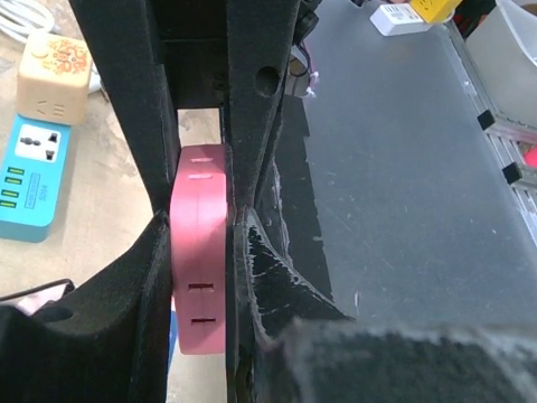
If this image were shown on a transparent display and viewed from its back, is the adapter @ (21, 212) to the right or left of the pink block @ (199, 190)? Right.
In a horizontally flipped, selfie-style version of this photo, is the adapter on the right or left? Right.
